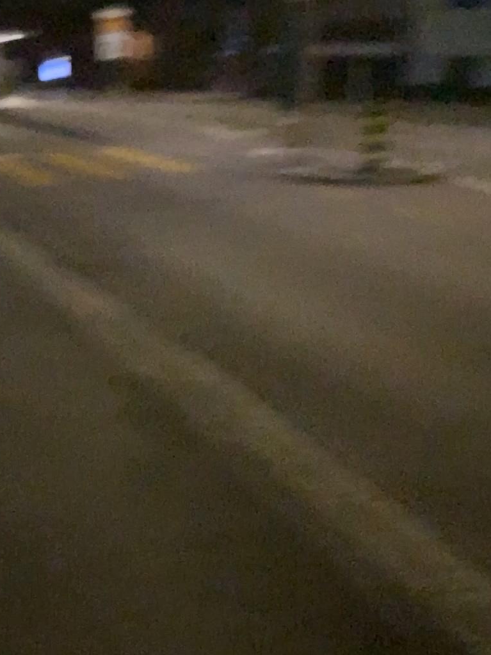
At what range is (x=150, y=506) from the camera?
3.75 metres

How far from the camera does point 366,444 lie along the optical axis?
4.65 metres

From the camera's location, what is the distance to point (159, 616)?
2.94 metres

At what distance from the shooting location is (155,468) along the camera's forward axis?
163 inches

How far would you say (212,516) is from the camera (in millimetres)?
3703

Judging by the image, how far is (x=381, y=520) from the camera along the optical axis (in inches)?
151

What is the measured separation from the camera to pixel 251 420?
15.9 ft
